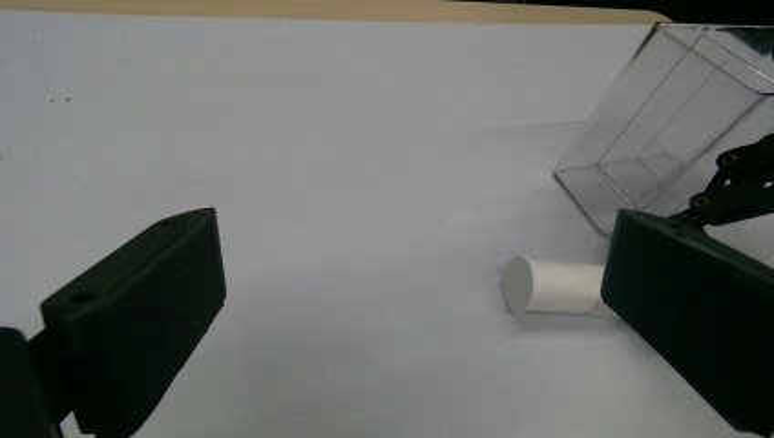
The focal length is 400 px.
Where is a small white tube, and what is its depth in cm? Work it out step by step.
Pixel: (546, 287)
Edges: (558, 310), (559, 262)
Size in pixels = sqrt((559 - 558)^2 + (310 - 262)^2) = 48 px
Physical size: about 2.2 cm
Depth = focal length * physical size / size in pixels = 400 * 2.2 / 48 = 18.3 cm
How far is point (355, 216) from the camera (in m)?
0.209
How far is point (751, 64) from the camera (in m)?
0.238
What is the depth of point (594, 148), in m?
0.231
